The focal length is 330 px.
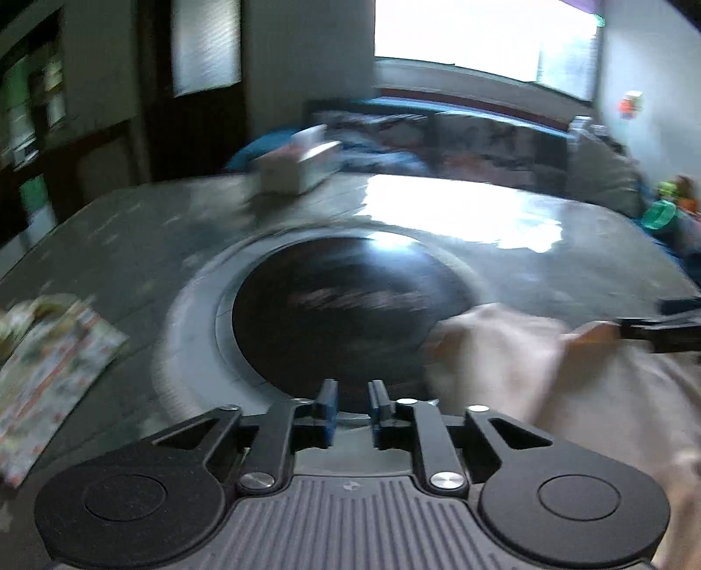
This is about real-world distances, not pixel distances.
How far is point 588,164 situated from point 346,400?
7.324 ft

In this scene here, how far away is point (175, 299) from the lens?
277 millimetres

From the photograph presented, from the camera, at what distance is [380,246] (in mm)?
354

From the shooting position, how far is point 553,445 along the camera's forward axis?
0.213 ft

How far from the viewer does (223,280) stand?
0.302m

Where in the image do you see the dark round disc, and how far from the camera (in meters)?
(342, 307), 0.277 meters

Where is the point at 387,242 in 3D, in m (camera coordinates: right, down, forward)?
(0.040, -0.073, 0.360)

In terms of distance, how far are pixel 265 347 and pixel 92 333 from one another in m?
0.168

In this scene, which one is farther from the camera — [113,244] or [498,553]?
[113,244]

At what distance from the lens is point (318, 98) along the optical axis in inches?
65.50

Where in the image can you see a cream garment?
(548, 377)

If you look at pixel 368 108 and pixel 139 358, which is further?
pixel 368 108

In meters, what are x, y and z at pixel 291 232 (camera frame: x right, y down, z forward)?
(-0.072, -0.090, 0.378)

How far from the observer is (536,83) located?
1.963 meters

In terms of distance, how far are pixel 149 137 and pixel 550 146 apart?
8.996 feet

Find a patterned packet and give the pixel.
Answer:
(48, 373)

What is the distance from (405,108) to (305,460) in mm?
1883

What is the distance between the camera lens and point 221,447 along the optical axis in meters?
0.072

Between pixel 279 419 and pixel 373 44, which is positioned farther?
pixel 373 44

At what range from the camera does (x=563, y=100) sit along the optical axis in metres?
1.944
